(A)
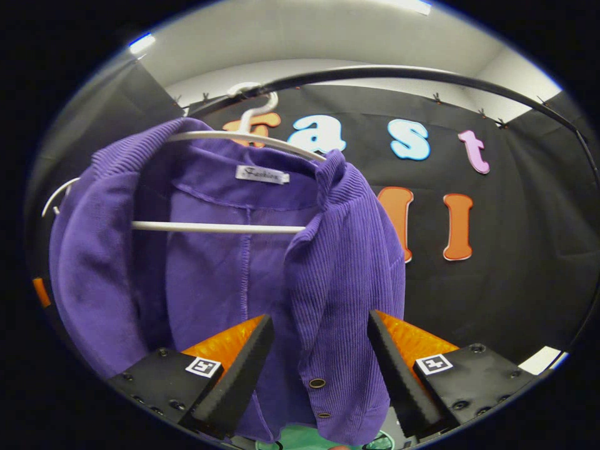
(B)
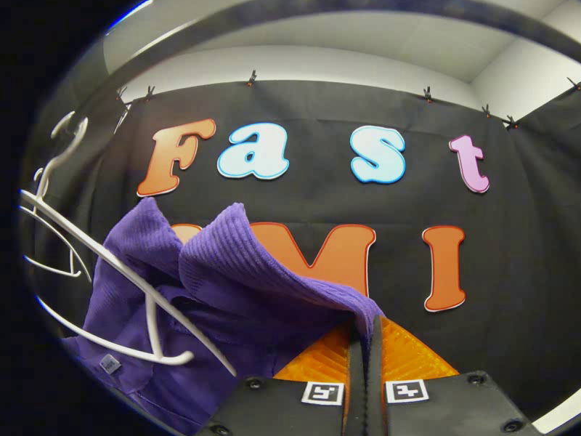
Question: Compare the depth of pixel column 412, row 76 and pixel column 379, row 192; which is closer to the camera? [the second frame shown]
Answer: pixel column 379, row 192

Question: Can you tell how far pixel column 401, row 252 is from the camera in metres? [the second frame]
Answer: 0.643

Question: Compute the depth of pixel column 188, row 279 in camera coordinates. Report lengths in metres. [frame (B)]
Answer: 0.169

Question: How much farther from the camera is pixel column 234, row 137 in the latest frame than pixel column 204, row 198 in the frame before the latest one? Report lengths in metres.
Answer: 0.619

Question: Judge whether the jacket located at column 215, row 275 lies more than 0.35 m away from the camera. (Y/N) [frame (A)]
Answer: N

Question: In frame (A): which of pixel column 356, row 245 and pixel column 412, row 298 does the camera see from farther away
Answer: pixel column 412, row 298

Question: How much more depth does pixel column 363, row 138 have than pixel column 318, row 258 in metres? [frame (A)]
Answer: 0.598

